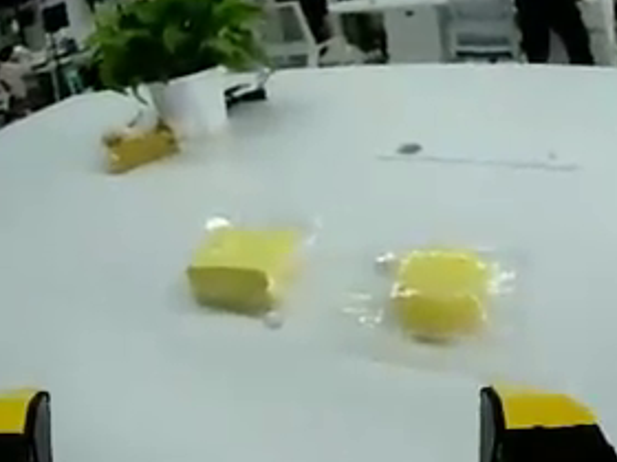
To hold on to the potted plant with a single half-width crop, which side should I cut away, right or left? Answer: Right.
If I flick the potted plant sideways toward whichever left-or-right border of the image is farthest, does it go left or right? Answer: Right.
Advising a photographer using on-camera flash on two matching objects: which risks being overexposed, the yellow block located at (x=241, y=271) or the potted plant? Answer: The yellow block.
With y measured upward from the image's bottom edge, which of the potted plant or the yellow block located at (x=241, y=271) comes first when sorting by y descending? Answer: The potted plant.
